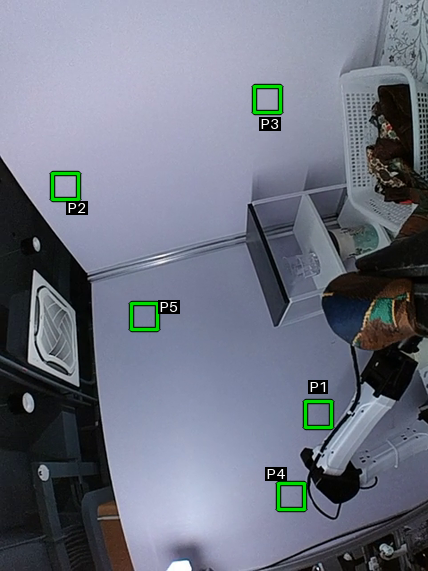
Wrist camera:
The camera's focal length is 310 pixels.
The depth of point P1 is 761 millimetres.
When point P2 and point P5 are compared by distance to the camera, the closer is point P2.
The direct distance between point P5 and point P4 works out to 694 millimetres.
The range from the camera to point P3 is 631 millimetres.
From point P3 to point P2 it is 553 millimetres.
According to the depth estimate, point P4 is 658 millimetres from the camera.
